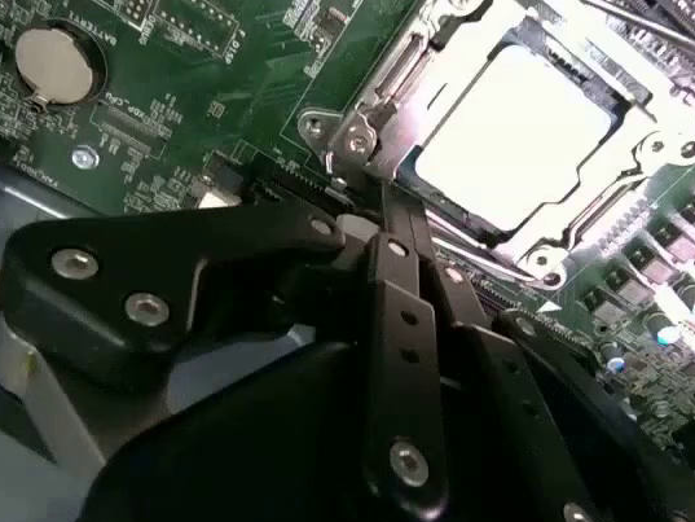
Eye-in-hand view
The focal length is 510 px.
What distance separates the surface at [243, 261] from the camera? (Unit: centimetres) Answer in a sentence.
In this image, the depth of the surface at [243, 261] is roughly 9.5 cm.

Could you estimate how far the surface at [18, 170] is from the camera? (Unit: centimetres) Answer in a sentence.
The z-distance from the camera to the surface at [18, 170] is 15.8 cm.

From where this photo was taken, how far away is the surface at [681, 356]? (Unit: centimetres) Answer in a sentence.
As far as I can tell, the surface at [681, 356] is 19.2 cm from the camera.

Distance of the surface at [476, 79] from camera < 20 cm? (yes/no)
Yes

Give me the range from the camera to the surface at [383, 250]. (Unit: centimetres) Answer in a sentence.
The picture puts the surface at [383, 250] at a depth of 11.6 cm.

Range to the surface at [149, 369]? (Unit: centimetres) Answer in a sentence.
The range from the camera to the surface at [149, 369] is 7.2 cm.

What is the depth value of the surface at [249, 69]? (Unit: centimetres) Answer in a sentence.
The surface at [249, 69] sits 13.9 cm from the camera.

